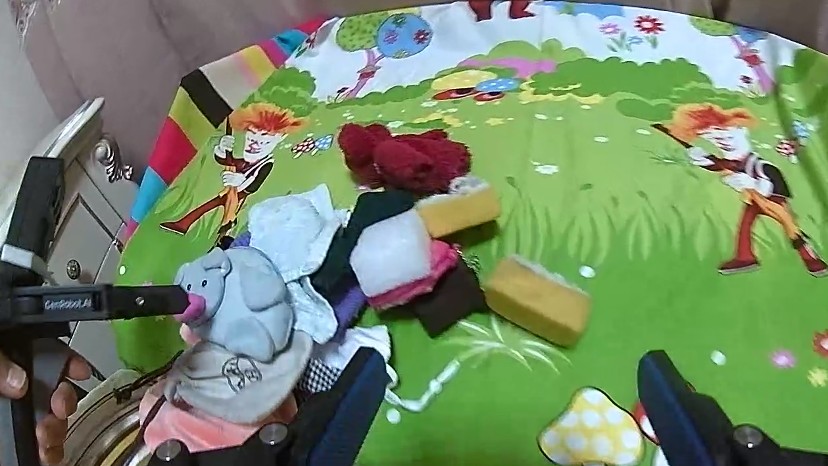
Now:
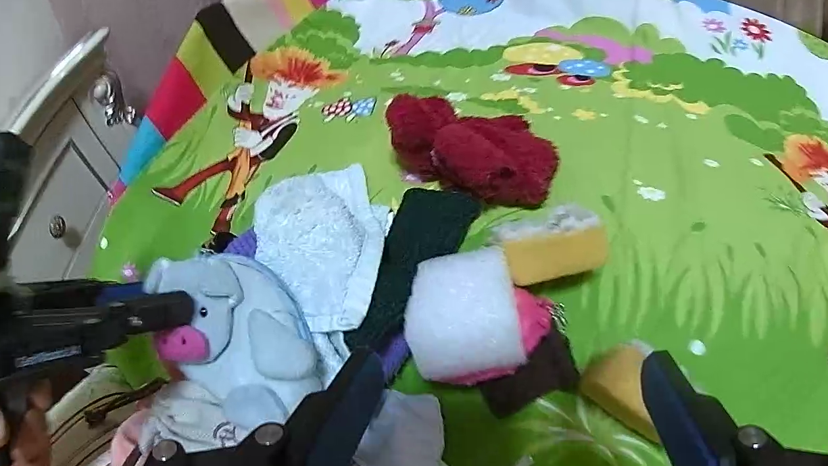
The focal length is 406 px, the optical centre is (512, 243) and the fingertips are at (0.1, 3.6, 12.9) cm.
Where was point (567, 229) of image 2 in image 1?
[464, 193]
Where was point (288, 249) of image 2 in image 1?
[271, 233]
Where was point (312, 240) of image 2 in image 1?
[288, 226]
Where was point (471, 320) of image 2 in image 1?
[396, 257]
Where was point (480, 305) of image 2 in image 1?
[402, 247]
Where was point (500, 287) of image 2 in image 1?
[417, 235]
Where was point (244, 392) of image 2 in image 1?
[238, 324]
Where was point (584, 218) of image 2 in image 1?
[477, 184]
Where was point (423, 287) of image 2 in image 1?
[363, 241]
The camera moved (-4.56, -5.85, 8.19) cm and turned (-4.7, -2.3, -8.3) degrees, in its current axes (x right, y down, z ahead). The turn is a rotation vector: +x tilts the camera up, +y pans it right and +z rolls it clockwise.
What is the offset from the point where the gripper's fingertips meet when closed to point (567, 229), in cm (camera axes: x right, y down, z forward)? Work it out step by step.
Match in image 1: (464, 193)
Lens distortion: small
Without the rotation = (464, 193) rotated by (4.7, 2.3, 8.3) degrees = (490, 154)
Disparity in x = 490 - 567 = -77 px
Pixels from centre = 490 - 512 = -22 px
Depth = (focal length * move right - pixels from centre * move ahead) / disparity = (406 * (-4.56) - (-22) * 8.19) / (-77) = (-1851.36 - (-180.18)) / (-77) = -1671.18 / (-77) = 21.7 cm
Right of the camera = (x - centre x) * depth / focal length = (567 - 512) * 21.7 / 406 = 2.9 cm
Down from the camera = (y - centre y) * depth / focal length = (229 - 243) * 21.7 / 406 = -0.7 cm
From the fingertips = (right, down, depth) - fingertips = (2.9, -0.7, 21.7) - (0.1, 3.6, 12.9) = (2.8, -4.3, 8.8) cm
Between the fingers? no
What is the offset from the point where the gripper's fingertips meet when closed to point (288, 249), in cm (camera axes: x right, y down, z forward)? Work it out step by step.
Match in image 1: (271, 233)
Lens distortion: too large to triangulate
Depth by eye: about 19.4 cm
Right of the camera: about -12.0 cm
Down from the camera: about 0.3 cm
From the fingertips = (right, down, depth) - fingertips = (-12.0, 0.3, 19.4) - (0.1, 3.6, 12.9) = (-12.1, -3.3, 6.5) cm
Between the fingers? no
